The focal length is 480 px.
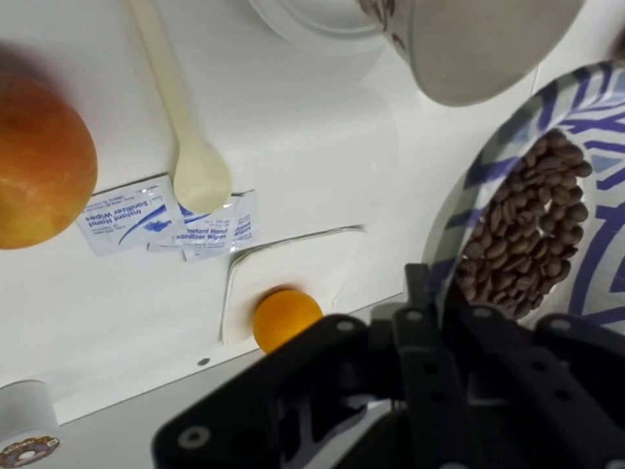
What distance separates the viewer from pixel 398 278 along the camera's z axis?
0.536m

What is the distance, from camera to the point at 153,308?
0.371m

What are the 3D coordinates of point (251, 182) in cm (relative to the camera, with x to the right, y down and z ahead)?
(-4.1, -3.5, 32.7)

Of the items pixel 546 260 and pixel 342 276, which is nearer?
pixel 546 260

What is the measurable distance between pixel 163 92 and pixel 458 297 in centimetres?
18.5

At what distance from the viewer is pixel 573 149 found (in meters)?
0.174

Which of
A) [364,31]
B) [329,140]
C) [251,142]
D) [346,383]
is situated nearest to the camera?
[346,383]

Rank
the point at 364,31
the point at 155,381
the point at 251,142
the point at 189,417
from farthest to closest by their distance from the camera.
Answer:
the point at 155,381, the point at 251,142, the point at 364,31, the point at 189,417

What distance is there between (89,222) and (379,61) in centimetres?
20.2

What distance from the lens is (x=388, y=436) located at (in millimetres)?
87

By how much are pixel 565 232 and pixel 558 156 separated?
0.036m

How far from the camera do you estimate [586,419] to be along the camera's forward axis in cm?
7.8

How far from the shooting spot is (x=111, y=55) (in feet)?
0.744

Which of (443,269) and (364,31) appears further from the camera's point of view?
(364,31)

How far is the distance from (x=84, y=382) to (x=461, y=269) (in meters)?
0.342

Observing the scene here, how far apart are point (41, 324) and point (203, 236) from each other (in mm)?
120

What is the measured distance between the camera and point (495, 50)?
201 mm

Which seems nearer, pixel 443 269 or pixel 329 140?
pixel 443 269

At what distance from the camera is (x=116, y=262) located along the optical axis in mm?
320

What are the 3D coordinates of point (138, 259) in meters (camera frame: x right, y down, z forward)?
(-0.116, 0.017, 0.328)

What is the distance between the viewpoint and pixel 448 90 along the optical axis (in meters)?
0.191

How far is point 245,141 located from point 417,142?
0.490 ft

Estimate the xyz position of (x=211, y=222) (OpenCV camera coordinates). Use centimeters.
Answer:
(-6.9, -0.8, 33.0)
